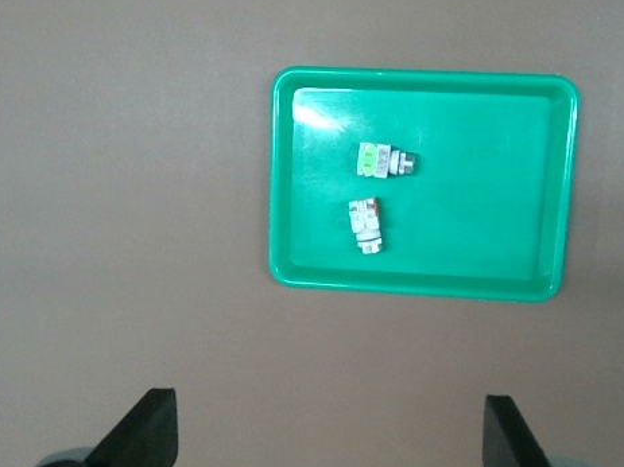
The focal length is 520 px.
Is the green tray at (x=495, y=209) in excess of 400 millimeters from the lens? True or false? true
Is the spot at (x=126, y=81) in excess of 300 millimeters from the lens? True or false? true
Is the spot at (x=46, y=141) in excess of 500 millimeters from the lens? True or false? true
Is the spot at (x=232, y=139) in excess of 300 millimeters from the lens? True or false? true
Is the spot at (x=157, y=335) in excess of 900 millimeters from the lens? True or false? false
